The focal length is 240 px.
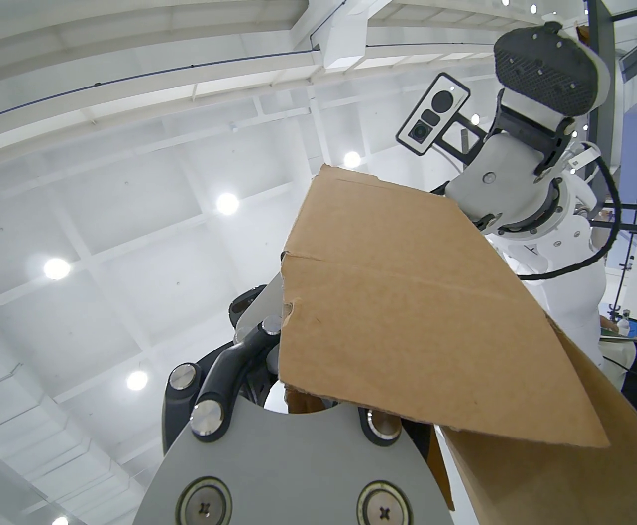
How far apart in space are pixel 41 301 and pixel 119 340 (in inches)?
48.06

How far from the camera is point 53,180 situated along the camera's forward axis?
9.854 feet

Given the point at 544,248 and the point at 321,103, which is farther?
the point at 321,103

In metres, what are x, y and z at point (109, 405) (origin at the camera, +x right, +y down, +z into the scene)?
(-3.344, 2.576, 4.147)

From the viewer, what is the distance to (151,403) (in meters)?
4.353

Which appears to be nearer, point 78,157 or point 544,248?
point 544,248

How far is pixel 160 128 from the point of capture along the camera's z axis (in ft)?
10.470

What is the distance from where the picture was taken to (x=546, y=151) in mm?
122

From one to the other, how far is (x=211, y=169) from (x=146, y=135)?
2.935 feet

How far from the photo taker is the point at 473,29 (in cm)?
380.8

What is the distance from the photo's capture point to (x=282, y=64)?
117.30 inches

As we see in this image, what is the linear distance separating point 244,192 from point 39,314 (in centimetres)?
354.4

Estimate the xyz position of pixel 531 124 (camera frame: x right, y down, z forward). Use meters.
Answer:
(0.131, -0.076, 0.121)

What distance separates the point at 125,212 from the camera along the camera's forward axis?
338.1cm

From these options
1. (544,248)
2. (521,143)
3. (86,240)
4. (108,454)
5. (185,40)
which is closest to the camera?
(521,143)

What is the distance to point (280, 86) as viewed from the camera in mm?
3375

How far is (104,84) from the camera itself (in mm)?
2411

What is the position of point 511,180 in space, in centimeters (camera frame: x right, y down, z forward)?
(13.7, -5.1, 14.5)

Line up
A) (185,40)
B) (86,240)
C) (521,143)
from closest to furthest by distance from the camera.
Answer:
(521,143), (185,40), (86,240)

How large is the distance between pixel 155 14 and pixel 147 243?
279.8 cm

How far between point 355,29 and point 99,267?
4843 mm

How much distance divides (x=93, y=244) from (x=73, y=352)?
1.878 m
